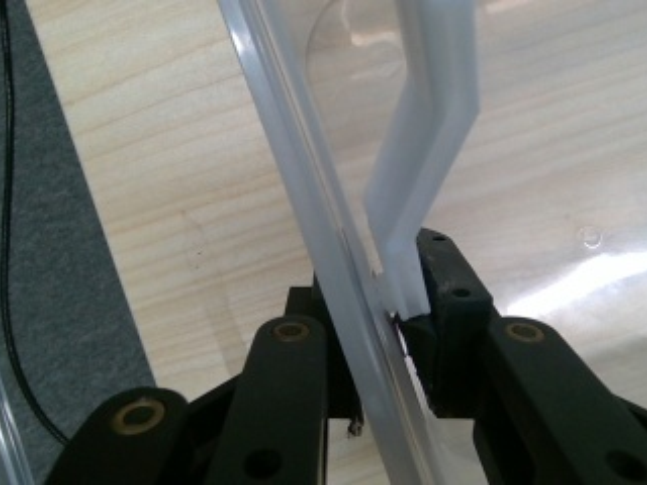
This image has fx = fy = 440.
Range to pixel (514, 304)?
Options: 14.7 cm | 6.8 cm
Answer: 14.7 cm
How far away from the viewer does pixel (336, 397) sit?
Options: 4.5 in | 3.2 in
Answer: 3.2 in
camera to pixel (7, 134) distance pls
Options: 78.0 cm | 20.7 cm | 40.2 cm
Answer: 78.0 cm
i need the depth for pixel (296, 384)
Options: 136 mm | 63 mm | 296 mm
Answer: 63 mm
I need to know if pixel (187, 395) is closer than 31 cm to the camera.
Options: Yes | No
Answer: Yes
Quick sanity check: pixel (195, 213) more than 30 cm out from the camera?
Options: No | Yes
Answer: No
